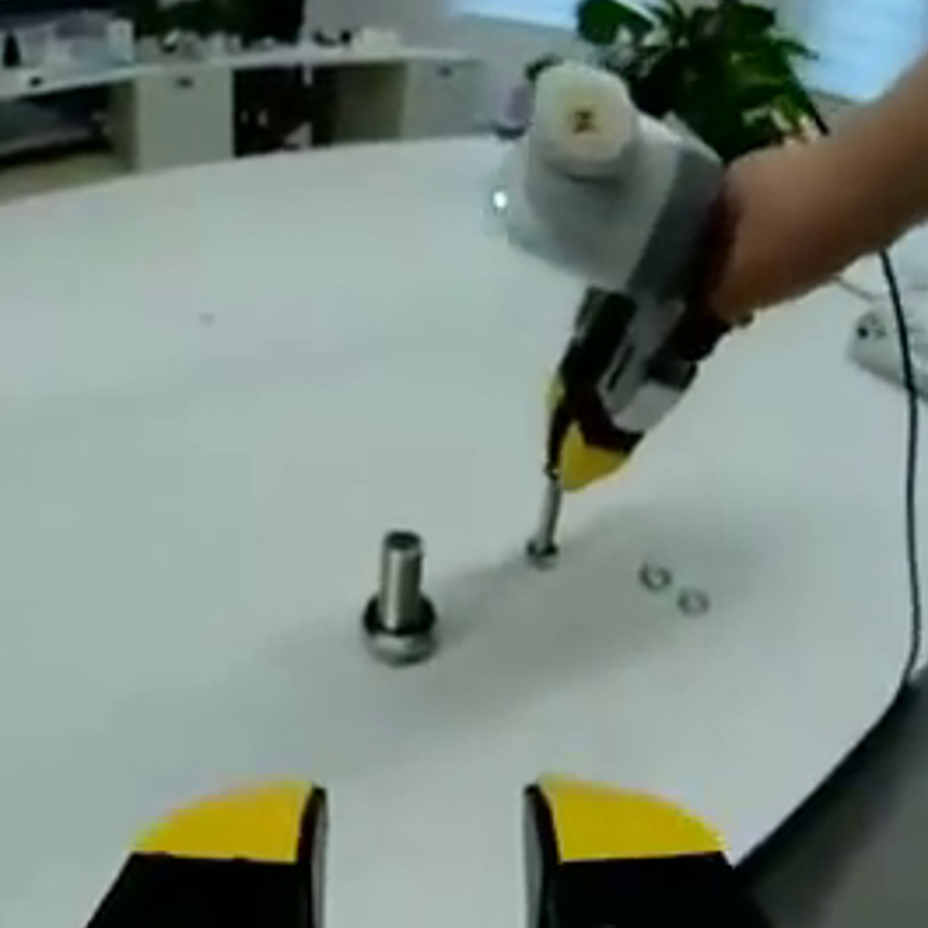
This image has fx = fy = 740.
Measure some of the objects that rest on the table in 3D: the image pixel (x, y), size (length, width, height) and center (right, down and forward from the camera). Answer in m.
- metal bolt: [400, 621], [0.030, 0.022, 0.064], [-0.028, 0.068, 0.342] m

